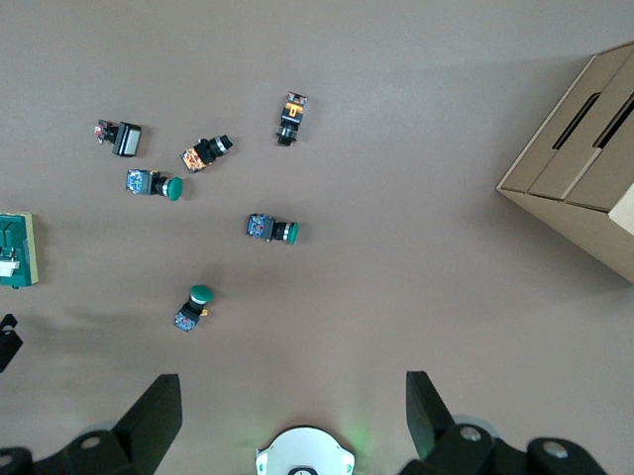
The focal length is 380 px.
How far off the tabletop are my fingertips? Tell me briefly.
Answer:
The tool tip's height over the tabletop is 481 millimetres.
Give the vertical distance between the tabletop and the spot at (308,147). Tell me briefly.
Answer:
Measured up from the tabletop, the spot at (308,147) is at 0 millimetres.
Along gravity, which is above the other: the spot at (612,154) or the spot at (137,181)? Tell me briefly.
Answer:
Of the spot at (612,154) and the spot at (137,181), the spot at (612,154) is higher.
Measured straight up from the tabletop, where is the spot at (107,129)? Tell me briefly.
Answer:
Relative to the tabletop, the height of the spot at (107,129) is 20 millimetres.
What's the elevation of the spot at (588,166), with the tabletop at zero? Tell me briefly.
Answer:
The spot at (588,166) is 171 millimetres above the tabletop.
